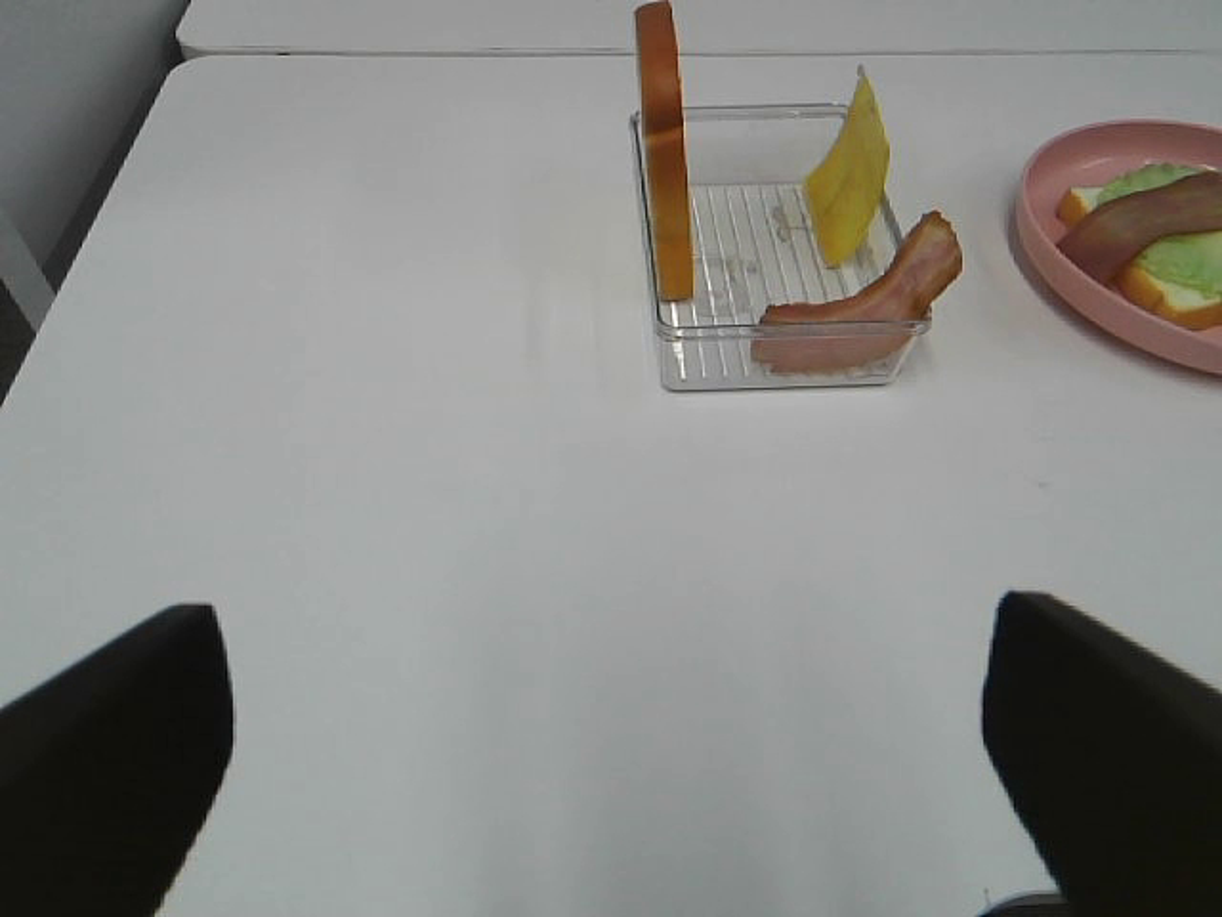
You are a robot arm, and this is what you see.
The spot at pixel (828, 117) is 4 centimetres above the table.
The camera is 36 centimetres above the table.
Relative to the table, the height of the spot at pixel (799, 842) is 0 centimetres.
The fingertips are 25 centimetres off the table.
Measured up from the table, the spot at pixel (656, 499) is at 0 centimetres.
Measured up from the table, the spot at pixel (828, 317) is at 4 centimetres.
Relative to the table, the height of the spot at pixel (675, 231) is 5 centimetres.
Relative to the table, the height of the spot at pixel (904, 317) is 4 centimetres.
